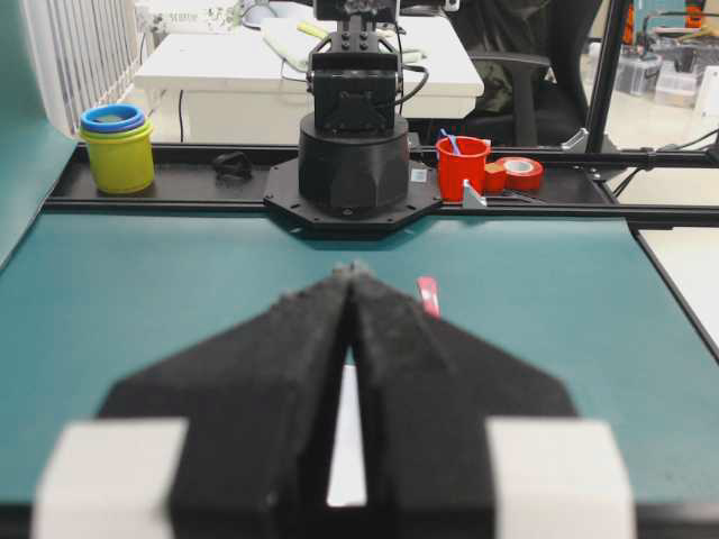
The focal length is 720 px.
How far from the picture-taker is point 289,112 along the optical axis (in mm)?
1401

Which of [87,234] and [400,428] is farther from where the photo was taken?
[87,234]

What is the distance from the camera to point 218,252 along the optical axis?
720 mm

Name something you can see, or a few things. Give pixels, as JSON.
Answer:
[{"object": "spoon handle", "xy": [428, 295]}]

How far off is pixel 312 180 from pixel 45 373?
0.338 metres

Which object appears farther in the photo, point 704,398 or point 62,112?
point 62,112

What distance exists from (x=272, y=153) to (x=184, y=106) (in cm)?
52.3

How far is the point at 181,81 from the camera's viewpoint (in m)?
1.337

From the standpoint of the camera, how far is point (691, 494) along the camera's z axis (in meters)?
0.474

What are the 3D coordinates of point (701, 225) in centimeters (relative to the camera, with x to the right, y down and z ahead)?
(42.2, -4.6, 84.5)

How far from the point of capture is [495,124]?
69.02 inches

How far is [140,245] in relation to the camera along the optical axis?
2.389 feet

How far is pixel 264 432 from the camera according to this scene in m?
0.059

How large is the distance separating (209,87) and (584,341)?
3.161 ft

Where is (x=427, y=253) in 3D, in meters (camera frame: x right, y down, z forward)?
(0.083, -0.011, 0.731)

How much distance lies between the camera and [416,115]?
4.570 ft

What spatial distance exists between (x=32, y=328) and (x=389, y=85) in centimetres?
39.8
